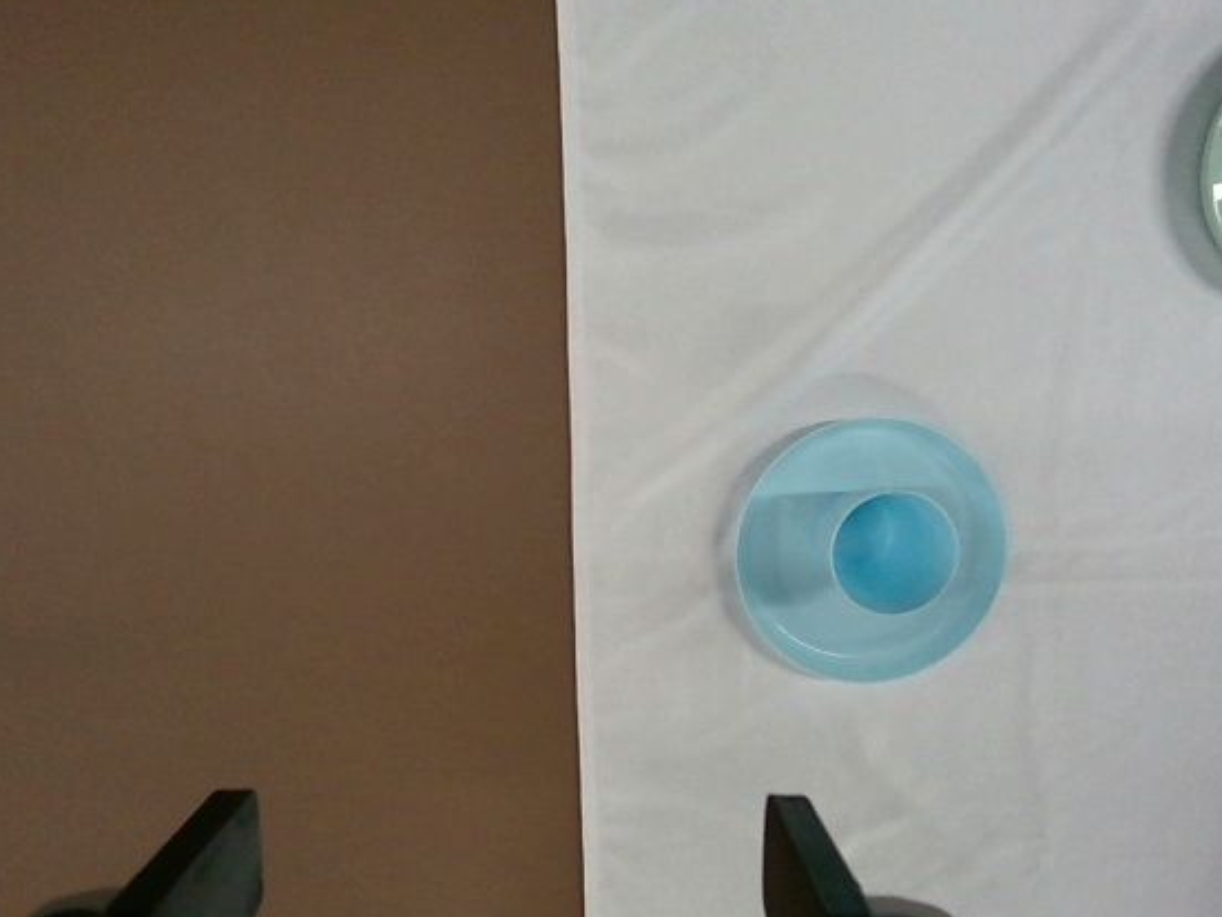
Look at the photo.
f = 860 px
the cup span: 14.1 cm.
width of the cup in scene: 7.4 cm.
the cup depth (from camera): 58.3 cm.
